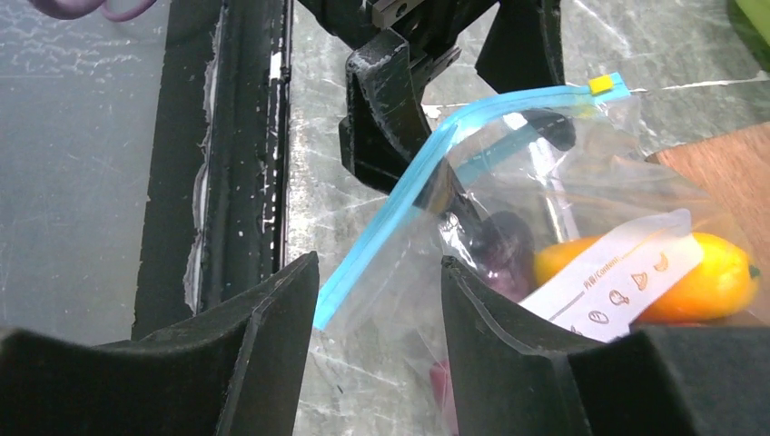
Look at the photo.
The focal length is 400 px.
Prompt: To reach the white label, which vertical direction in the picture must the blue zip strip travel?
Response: down

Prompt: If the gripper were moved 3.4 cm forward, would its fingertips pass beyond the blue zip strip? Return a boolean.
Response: false

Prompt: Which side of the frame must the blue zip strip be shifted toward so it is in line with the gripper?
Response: left

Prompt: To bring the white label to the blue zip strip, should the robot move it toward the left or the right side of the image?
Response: left

